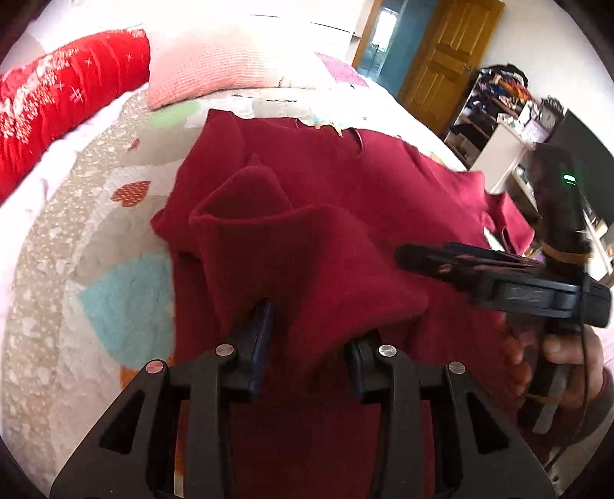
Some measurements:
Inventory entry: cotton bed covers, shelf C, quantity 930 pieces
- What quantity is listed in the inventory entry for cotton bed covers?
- 930 pieces
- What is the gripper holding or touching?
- A dark red garment
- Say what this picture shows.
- A black gripper is at work on a dark red piece of clothing laid on a bed, while a person's hand holds a second black device nearby.
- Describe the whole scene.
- A dark red garment is spread out on a bed with a patterned, light-coloured cover, and part of it is bunched up near the black gripper. Red and pink cushions lie at the far side of the bed, and a hand holds another black device on the right. A brown wooden door and a cluttered shelf are in the background.
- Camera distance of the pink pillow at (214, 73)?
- Approximately 304 millimetres
